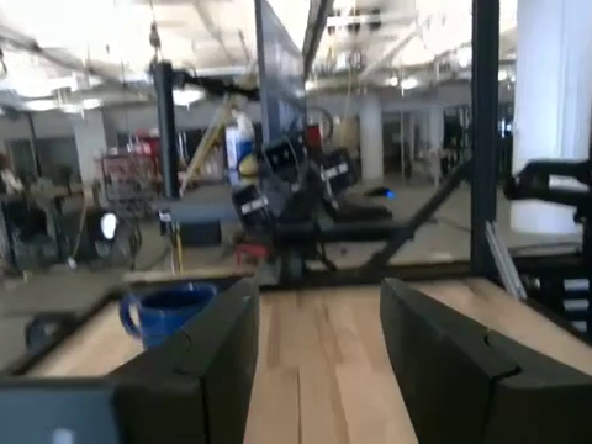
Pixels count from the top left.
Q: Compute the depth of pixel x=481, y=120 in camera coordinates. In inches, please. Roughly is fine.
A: 27 inches
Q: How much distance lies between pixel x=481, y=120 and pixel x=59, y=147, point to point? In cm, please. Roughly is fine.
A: 398 centimeters
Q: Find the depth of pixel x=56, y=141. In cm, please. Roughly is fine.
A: 368 centimeters
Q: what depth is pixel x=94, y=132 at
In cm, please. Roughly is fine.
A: 378 centimeters
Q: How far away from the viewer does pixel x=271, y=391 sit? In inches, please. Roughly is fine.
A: 16 inches
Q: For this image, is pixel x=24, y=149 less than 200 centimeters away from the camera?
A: No
